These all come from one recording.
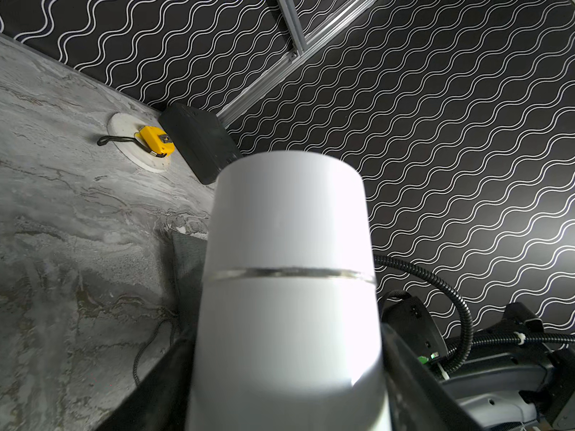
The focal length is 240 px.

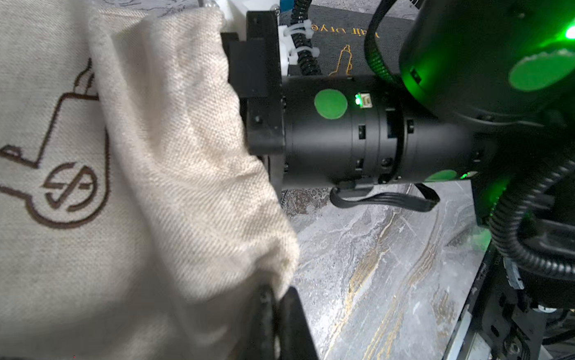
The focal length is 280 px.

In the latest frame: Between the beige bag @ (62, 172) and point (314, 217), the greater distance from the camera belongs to point (314, 217).
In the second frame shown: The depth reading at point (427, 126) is 11.9 cm.
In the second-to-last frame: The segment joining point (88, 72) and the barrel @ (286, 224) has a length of 57.5 cm.
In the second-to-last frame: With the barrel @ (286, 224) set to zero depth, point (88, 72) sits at 36.5 cm.
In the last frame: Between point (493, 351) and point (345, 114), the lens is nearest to point (345, 114).
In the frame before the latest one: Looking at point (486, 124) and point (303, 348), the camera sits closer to point (303, 348).
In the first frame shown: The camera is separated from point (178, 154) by 56.6 cm.
